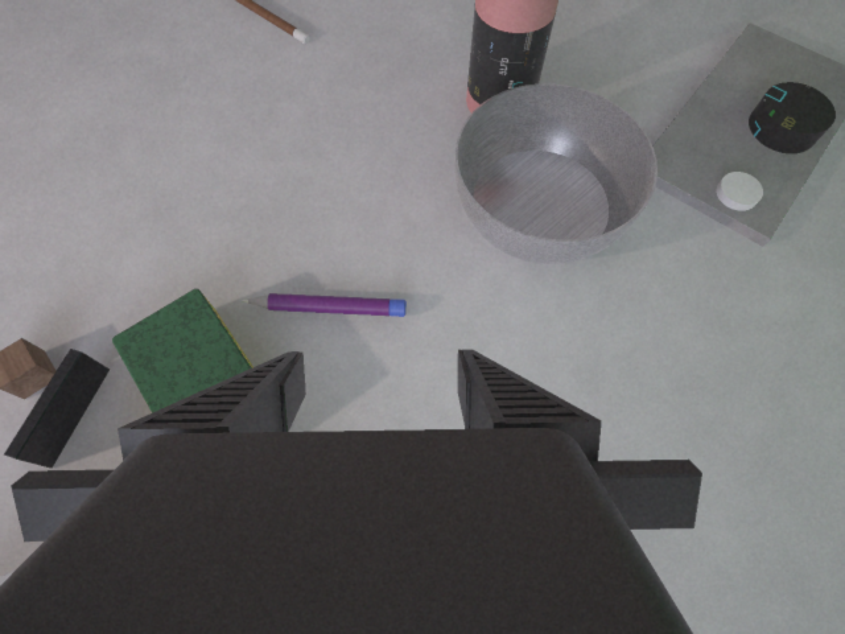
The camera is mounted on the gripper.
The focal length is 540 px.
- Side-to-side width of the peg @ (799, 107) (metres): 0.050
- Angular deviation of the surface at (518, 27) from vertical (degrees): 0
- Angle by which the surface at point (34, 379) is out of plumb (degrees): 0
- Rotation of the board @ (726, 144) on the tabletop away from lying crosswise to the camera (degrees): 52
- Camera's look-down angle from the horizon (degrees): 65
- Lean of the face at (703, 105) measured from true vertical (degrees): 90
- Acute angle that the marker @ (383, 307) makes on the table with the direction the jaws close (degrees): 4
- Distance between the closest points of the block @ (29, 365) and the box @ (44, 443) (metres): 0.019
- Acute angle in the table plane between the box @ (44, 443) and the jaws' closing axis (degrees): 71
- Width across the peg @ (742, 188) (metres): 0.029
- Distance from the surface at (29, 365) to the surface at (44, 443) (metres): 0.049
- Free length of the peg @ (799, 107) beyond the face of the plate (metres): 0.021
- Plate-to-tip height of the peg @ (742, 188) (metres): 0.007
